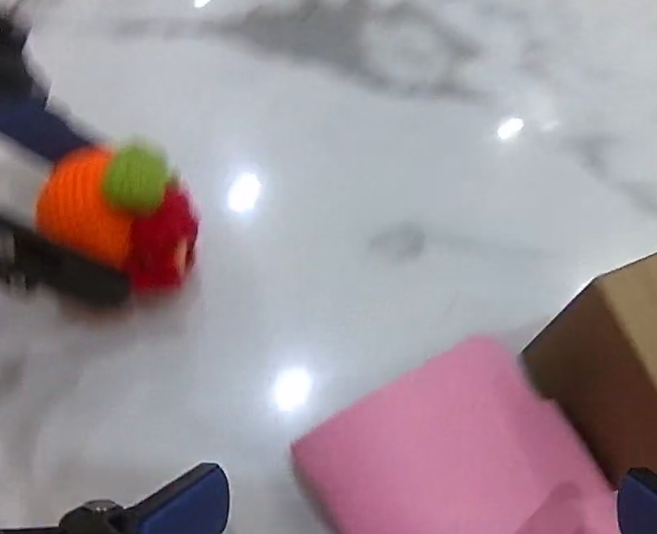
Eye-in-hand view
(1) Work out how far the point at (x=396, y=399) is from the point at (x=624, y=136).
Options: 347 mm | 100 mm | 187 mm | 54 mm
Solution: 187 mm
(2) Work out how far the point at (x=238, y=81) is from the point at (x=564, y=138).
Options: 276 mm | 147 mm | 79 mm
Solution: 147 mm
(3) Work out how far the point at (x=17, y=473) is from the point at (x=49, y=51).
Options: 193 mm | 392 mm
Solution: 193 mm
(4) How much distance separates the camera from the point at (x=17, y=473)?
Options: 348 mm | 172 mm | 706 mm | 1431 mm
Solution: 172 mm
